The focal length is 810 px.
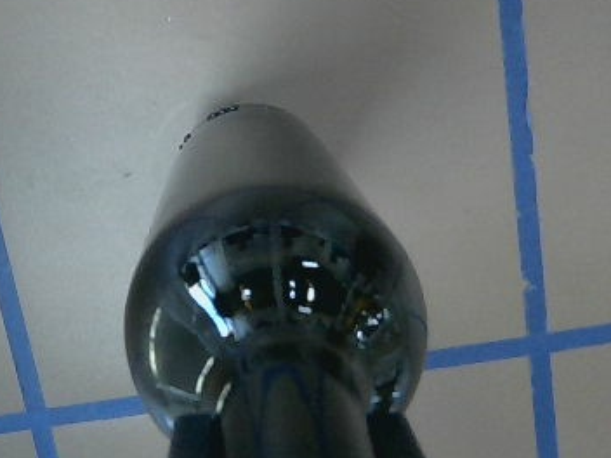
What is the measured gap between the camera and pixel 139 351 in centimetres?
18.6

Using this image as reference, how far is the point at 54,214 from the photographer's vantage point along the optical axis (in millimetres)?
359

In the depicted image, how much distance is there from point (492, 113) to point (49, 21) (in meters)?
0.195

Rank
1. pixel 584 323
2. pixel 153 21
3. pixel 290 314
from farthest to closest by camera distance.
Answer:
pixel 584 323 → pixel 153 21 → pixel 290 314

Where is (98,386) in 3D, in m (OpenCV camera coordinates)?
(-0.100, 0.076, 0.387)

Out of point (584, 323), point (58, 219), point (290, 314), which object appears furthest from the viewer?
point (584, 323)

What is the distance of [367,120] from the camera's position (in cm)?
35.5

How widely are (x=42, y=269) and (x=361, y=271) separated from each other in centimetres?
22.7

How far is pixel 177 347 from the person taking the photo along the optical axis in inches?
7.00

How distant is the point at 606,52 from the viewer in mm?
352

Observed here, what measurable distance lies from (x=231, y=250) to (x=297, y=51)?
182 mm

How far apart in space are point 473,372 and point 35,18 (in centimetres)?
25.7

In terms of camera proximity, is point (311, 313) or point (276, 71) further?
point (276, 71)

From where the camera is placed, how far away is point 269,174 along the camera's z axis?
21.0cm

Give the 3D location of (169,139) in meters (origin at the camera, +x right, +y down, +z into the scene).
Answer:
(-0.060, -0.039, 0.352)

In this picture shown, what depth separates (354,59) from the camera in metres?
0.346

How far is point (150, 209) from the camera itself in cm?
36.1

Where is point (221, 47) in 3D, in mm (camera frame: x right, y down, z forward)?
(-36, -78, 341)

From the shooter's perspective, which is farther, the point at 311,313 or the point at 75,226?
the point at 75,226

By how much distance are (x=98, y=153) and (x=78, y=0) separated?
6.7 cm

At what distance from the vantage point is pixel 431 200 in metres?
0.368

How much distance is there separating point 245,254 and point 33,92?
0.204 metres

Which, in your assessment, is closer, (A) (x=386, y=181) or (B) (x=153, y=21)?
(B) (x=153, y=21)
